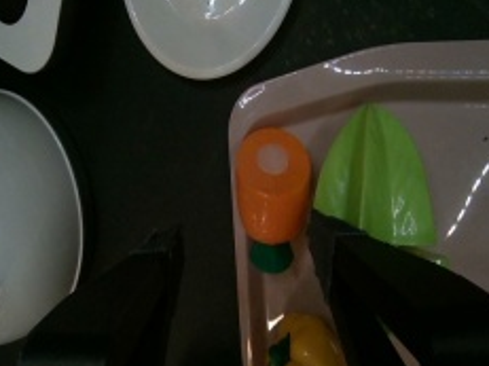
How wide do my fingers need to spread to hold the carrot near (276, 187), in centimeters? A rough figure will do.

3 centimeters

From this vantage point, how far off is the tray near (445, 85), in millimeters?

The depth is 144 millimeters.

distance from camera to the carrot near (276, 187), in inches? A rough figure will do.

Its depth is about 6 inches.

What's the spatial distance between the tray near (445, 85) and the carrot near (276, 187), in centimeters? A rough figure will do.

About 8 centimeters apart.

